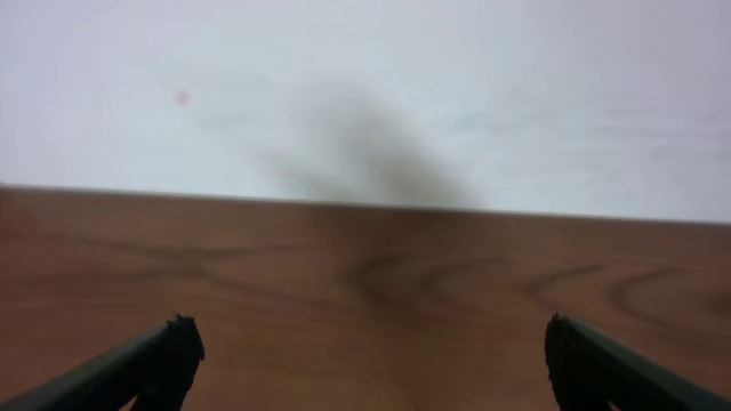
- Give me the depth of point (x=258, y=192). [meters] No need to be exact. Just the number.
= 0.48
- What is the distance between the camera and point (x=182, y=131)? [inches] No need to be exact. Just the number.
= 16
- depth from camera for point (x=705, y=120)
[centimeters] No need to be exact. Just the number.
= 32
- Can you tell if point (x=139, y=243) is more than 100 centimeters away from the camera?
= No.
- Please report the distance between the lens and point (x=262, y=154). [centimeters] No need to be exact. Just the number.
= 42
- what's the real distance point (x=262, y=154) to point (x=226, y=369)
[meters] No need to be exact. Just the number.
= 0.23
